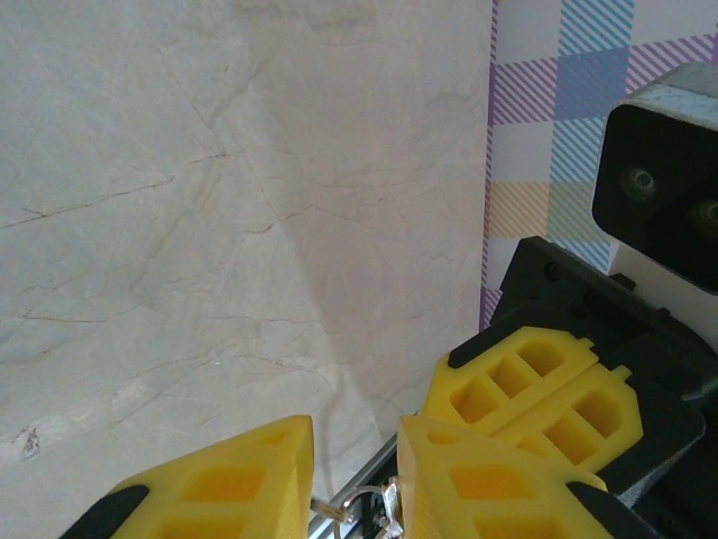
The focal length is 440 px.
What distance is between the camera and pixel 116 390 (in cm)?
20.3

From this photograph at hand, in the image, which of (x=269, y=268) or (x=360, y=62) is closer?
(x=269, y=268)

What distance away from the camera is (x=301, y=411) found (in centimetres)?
32.5

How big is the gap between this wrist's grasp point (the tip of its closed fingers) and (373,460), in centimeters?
36.7

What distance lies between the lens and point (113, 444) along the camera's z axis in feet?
0.671

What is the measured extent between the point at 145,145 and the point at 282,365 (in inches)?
6.46

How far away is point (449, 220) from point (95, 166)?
0.418m

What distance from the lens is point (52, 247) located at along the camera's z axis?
0.174m

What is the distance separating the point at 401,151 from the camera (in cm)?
41.3

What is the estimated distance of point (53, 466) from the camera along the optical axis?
0.183 meters

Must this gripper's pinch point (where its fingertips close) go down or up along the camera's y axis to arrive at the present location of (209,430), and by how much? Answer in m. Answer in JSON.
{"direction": "down", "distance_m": 0.057}

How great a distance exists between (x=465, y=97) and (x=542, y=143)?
188mm

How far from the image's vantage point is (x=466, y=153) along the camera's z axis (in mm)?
563

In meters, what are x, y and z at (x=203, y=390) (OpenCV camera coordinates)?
(-0.083, 0.067, 0.246)

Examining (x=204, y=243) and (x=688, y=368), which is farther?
(x=204, y=243)

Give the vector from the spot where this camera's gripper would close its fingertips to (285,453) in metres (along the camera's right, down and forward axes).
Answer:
(-0.012, -0.005, -0.021)

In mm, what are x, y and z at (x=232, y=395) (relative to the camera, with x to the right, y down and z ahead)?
(-72, 75, 265)

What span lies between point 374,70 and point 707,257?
310mm

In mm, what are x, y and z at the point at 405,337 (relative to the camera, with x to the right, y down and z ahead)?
(56, 70, 465)

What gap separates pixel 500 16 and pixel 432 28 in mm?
288

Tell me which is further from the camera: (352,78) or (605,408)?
(352,78)

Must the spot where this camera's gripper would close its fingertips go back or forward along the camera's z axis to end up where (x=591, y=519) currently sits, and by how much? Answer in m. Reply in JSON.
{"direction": "back", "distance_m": 0.038}

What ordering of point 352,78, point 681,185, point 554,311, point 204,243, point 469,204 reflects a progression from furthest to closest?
point 469,204 → point 352,78 → point 204,243 → point 554,311 → point 681,185

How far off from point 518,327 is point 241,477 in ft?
0.292

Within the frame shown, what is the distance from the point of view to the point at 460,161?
550 mm

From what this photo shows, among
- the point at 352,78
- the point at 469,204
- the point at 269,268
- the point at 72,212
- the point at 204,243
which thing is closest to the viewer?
the point at 72,212

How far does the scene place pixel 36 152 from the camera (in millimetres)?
166
